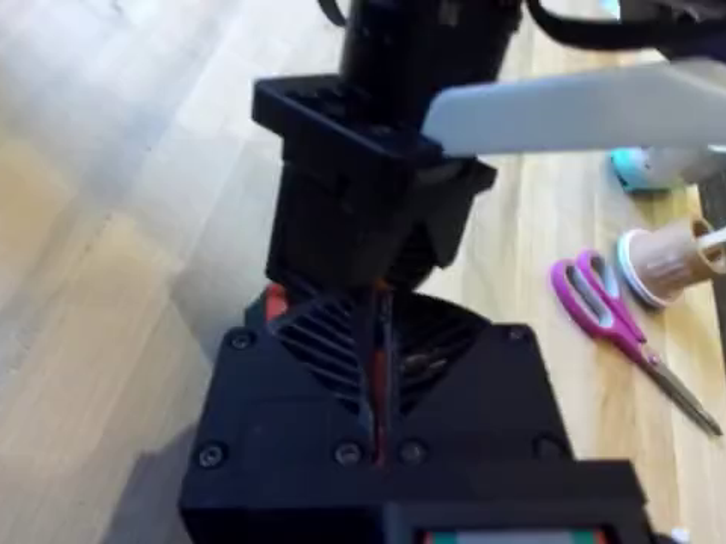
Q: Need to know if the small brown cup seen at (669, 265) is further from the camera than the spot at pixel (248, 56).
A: yes
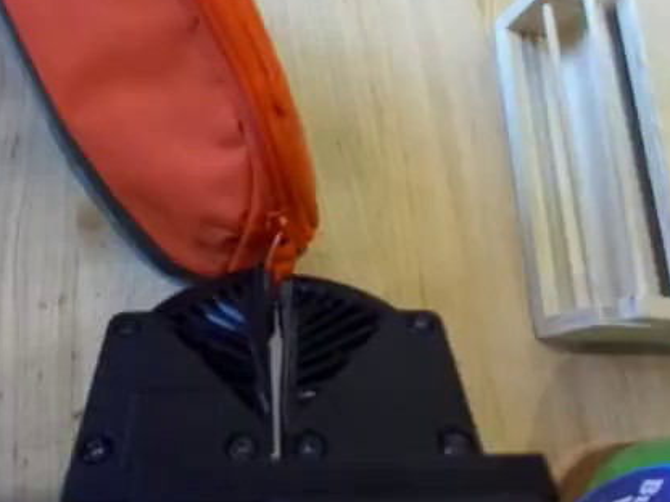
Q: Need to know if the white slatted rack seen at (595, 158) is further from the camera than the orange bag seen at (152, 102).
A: yes
